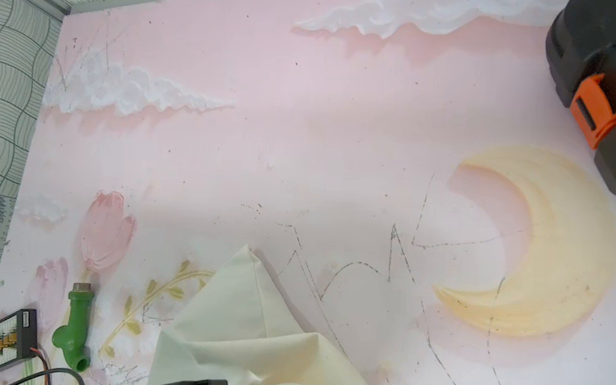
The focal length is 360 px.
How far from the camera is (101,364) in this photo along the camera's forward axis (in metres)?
0.474

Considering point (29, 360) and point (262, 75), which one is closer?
point (262, 75)

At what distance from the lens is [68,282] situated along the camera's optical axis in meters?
0.544

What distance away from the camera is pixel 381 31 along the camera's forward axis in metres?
0.393

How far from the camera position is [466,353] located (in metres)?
0.277

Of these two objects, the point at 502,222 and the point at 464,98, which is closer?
the point at 502,222

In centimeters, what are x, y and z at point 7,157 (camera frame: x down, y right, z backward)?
(-5.4, -53.5, -70.0)

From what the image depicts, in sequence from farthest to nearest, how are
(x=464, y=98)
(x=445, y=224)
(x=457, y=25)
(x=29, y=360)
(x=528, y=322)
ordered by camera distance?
1. (x=29, y=360)
2. (x=457, y=25)
3. (x=464, y=98)
4. (x=445, y=224)
5. (x=528, y=322)

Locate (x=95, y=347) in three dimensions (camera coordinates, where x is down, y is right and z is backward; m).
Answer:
(0.196, -0.283, -0.487)

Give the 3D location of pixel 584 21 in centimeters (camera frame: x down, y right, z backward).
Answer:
(-10.4, 18.3, -23.0)

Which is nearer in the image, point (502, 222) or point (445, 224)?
point (502, 222)

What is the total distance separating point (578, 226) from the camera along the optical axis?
263mm

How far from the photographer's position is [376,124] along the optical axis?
0.369 metres

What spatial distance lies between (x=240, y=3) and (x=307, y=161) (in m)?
0.243

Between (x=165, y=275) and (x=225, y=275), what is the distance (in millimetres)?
101

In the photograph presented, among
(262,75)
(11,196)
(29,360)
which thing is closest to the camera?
(262,75)

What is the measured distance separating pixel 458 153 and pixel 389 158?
6.6cm

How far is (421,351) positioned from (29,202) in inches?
26.18

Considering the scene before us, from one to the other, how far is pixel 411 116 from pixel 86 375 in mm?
515

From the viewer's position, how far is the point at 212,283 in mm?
405

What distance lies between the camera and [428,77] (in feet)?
1.163

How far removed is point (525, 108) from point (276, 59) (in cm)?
28.3

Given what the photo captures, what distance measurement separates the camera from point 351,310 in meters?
0.334
